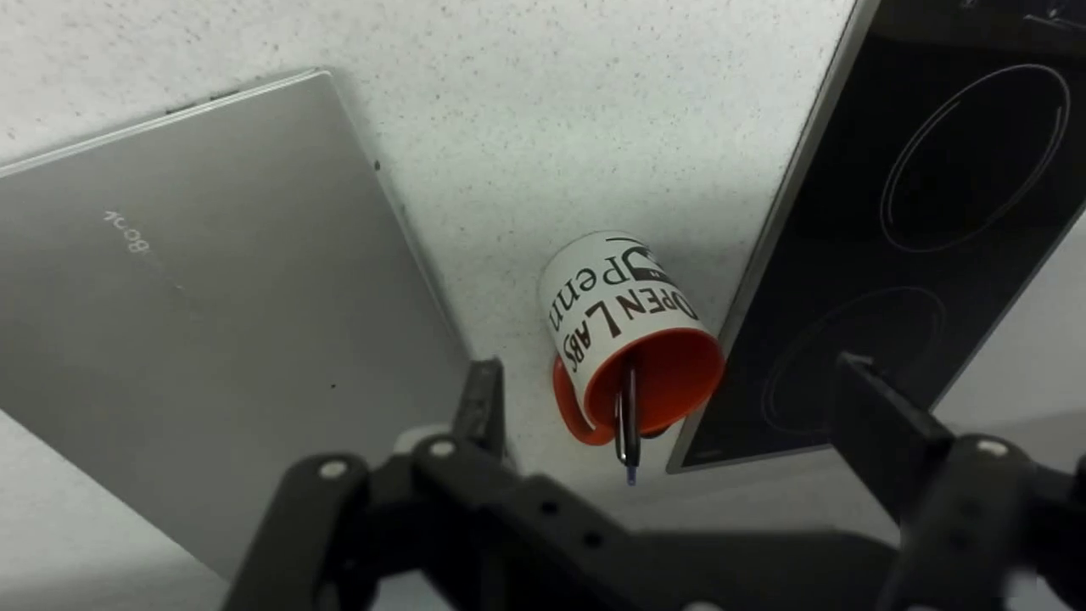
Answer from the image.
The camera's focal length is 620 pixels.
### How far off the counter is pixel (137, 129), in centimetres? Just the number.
1.8

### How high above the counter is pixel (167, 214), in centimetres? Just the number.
2.1

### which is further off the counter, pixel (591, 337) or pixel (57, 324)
pixel (591, 337)

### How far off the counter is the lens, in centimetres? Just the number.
31.0

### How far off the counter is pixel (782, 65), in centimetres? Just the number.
0.0

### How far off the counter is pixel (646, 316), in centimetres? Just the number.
8.5

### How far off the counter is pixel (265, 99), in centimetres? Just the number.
2.1

